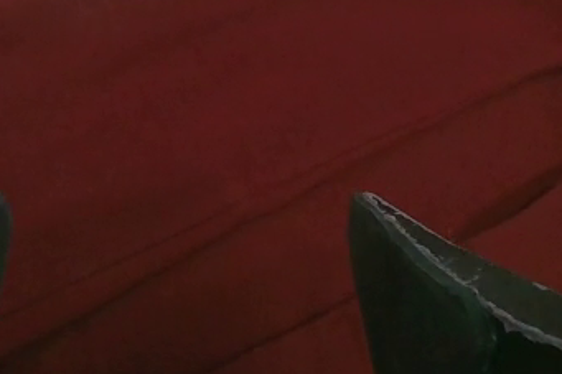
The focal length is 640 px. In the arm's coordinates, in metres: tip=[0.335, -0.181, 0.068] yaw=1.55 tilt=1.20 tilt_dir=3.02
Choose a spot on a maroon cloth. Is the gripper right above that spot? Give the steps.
Maroon cloth: at (485, 46)
Spot straight below the gripper: (138, 240)
Error right in the image ~ 0.138 m
Error up in the image ~ 0.082 m
Image right, in the arm's axes = (cos(yaw), sin(yaw)) = (cos(1.55), sin(1.55)) = (0.021, 1.000)
Image up, in the arm's axes = (-sin(yaw), cos(yaw)) = (-1.000, 0.021)
Move = error right * image right + error up * image up = 0.138 * (0.021, 1.000) + 0.082 * (-1.000, 0.021) = (-0.079, 0.140) m
New position = tip + move = (0.335, -0.181) + (-0.079, 0.140) = (0.256, -0.041) m
Length of the move = sqrt((-0.079)**2 + 0.140**2) = 0.161 m
Lined up (within 0.02 m)? 0.161 >= 0.02, so no
